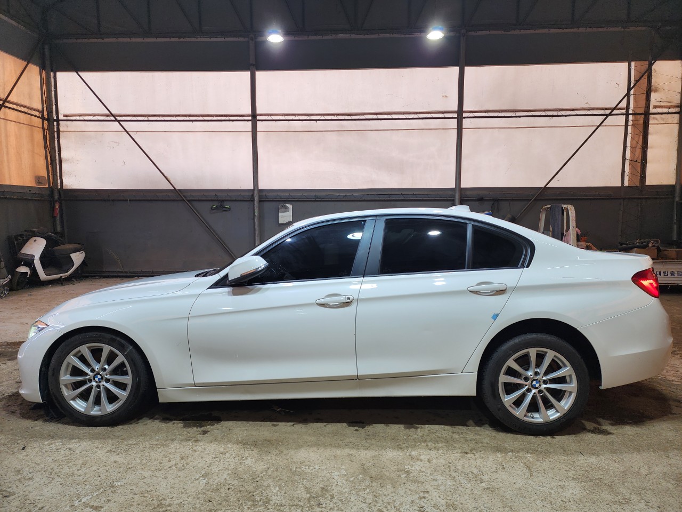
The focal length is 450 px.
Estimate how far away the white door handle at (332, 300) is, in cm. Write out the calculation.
Endpoints: (315, 301), (354, 299)
Physical span ≈ 24.1 cm
Span in pixels = sqrt((354 - 315)^2 + (301 - 299)^2) = 39 px
Distance from the camera = focal length * physical span / span in pixels = 450 * 24.1 / 39 = 278.1 cm
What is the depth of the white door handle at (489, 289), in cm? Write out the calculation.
Endpoints: (467, 290), (507, 287)
Physical span ≈ 24.5 cm
Span in pixels = sqrt((507 - 467)^2 + (290 - 287)^2) = 40 px
Distance from the camera = focal length * physical span / span in pixels = 450 * 24.5 / 40 = 275.6 cm
